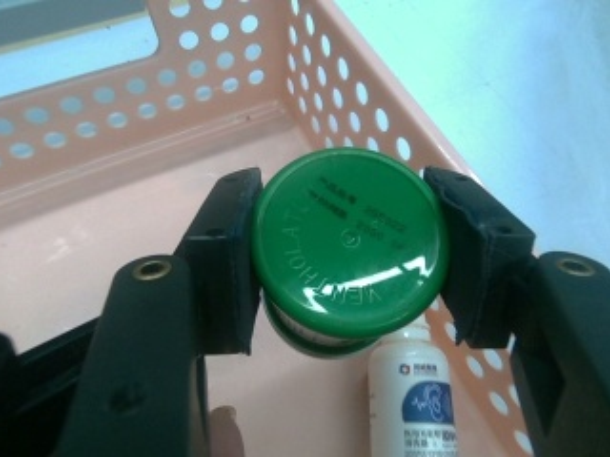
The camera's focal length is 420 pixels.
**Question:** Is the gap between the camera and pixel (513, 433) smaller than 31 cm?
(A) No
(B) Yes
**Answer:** (B)

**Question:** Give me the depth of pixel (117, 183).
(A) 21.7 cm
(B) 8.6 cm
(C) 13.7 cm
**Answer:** (A)

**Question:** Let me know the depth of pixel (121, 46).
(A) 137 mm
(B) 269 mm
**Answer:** (B)

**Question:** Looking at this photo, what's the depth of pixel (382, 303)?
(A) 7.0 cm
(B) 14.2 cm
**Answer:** (A)

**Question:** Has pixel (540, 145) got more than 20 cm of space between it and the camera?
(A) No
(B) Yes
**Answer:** (B)

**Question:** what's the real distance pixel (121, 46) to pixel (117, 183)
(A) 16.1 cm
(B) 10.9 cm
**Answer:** (B)

